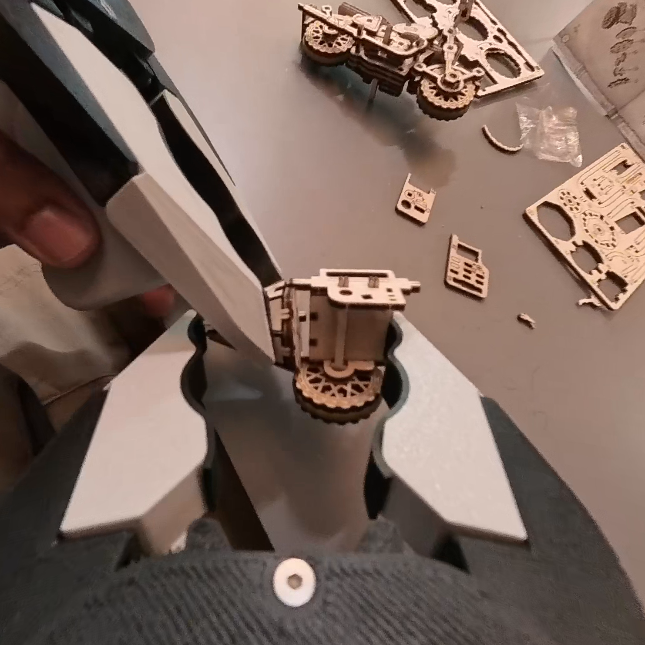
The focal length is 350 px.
Operator: What's the range from the camera to the surface at x=129, y=11 in centimetres?
Robot: 12.7
Operator: Give me the depth of the surface at x=419, y=140. Measure in centimetres.
Robot: 26.1
Operator: Which one is less deep in the scene, the surface at x=444, y=395 or the surface at x=482, y=537?
Robot: surface at x=482, y=537
Operator: Camera distance of the surface at x=607, y=421 in centimetres?
Robot: 22.4
Operator: What depth does the camera see the surface at x=498, y=479 at in centimetres?
Robot: 7.0
Operator: How far back from the lens is the surface at x=114, y=18 in centimetres?
Robot: 10.6
